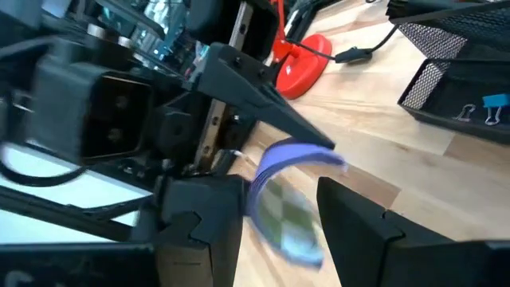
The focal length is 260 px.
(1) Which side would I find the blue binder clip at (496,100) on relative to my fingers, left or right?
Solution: Right
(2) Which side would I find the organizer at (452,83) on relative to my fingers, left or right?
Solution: Right
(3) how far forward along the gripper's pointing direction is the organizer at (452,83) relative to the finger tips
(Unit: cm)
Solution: About 17 cm
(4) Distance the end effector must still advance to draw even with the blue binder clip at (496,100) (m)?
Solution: About 0.12 m
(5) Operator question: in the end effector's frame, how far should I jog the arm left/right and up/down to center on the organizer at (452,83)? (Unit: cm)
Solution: 18 cm right, 2 cm up
